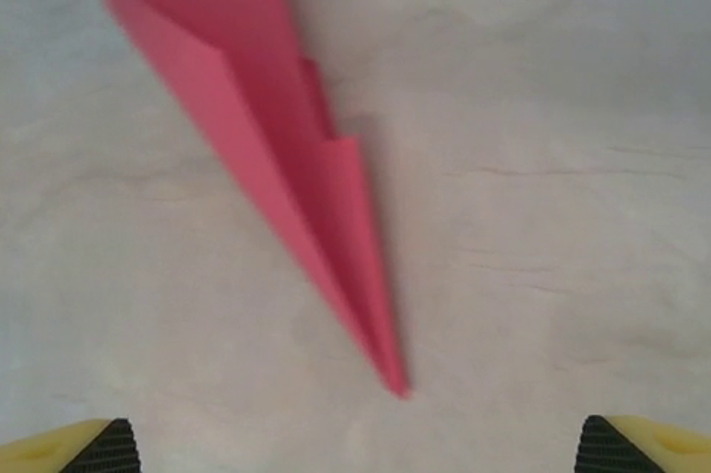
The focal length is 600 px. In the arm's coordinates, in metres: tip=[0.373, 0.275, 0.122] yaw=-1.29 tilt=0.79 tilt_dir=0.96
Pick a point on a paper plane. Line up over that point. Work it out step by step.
Paper plane: pixel (212, 26)
Going straight down, the gripper lands at: (547, 372)
Error right in the picture ≈ -0.124 m
Error up in the picture ≈ 0.137 m
Picture right, in the arm's axes = (cos(yaw), sin(yaw)) = (cos(-1.29), sin(-1.29)) = (0.277, -0.961)
Picture up, in the arm's axes = (-sin(yaw), cos(yaw)) = (0.961, 0.277)
Move = error right · picture right + error up · picture up = -0.124 · (0.277, -0.961) + 0.137 · (0.961, 0.277) = (0.097, 0.157) m
Goal = tip + move = (0.373, 0.275) + (0.097, 0.157) = (0.470, 0.432) m
Distance to move = √(0.097² + 0.157²) = 0.185 m
Lined up before the move (within 0.02 m)? 0.185 ≥ 0.02, so no
